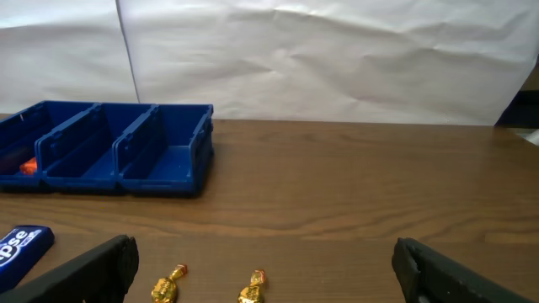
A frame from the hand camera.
Within the frame, could more equal-width items be lined up side by side to the right of the gold candy @ (x=165, y=289) than to its left?
Answer: yes
With the picture turned half a revolution, where would the gold candy @ (x=165, y=289) lie relative to the gripper, right or left?
Answer: right
In the camera view, which side of the blue candy wrapper, right or left, faces away from the gripper?
Answer: left
If detections are sorted by top-left-origin y in descending order, which comes first, the blue candy wrapper or the gold candy @ (x=165, y=289)?
Answer: the gold candy
